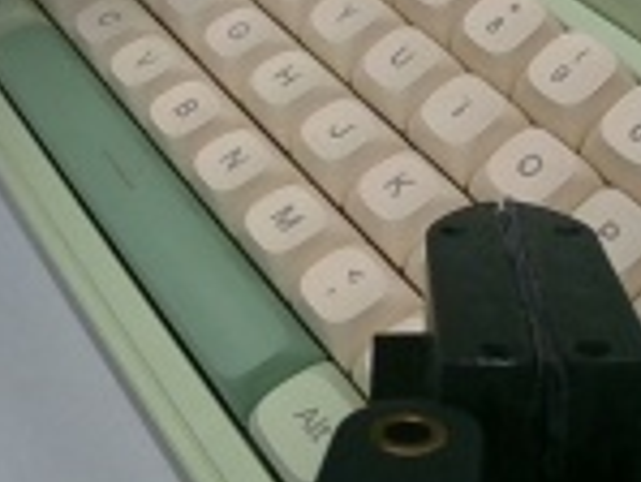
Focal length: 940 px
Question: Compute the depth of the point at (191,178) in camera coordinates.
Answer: 0.186 m

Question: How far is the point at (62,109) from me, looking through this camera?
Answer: 0.204 m

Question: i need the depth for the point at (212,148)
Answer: 0.184 m

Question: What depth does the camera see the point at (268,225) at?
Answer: 0.170 m

